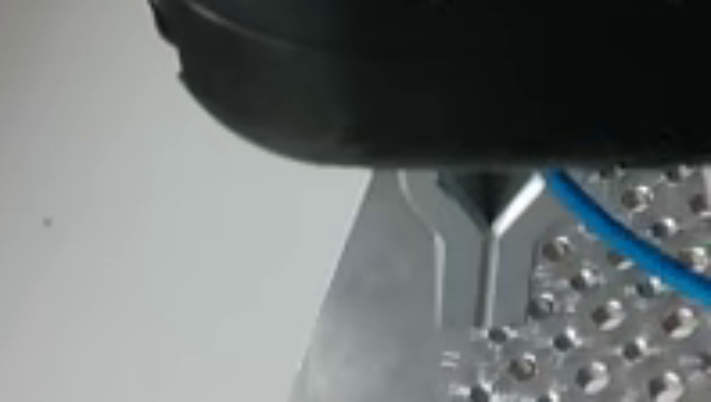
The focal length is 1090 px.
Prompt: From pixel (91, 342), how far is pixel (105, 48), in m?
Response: 0.52

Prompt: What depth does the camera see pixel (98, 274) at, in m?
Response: 1.41

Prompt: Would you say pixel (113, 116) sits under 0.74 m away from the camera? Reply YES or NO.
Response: NO

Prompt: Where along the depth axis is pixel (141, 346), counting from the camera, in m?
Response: 1.32

